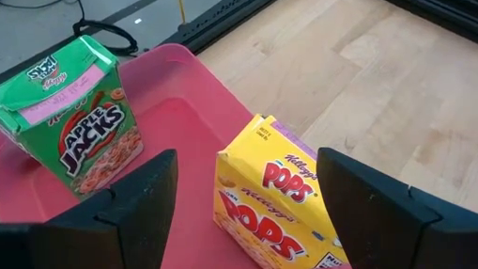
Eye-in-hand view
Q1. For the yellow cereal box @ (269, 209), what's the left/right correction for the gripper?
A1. right: 1.8 cm

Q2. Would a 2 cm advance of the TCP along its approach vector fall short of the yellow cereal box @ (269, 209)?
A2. yes

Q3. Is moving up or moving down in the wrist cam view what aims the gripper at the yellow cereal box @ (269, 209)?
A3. down

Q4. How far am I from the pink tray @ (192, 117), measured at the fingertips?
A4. approximately 21.1 cm

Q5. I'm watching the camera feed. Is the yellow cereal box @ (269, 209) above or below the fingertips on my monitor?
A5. below

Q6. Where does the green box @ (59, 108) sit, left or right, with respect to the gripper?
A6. left

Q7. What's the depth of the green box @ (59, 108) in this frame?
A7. approximately 18.6 cm

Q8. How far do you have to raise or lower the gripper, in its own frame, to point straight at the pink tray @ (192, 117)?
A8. down: 6.4 cm

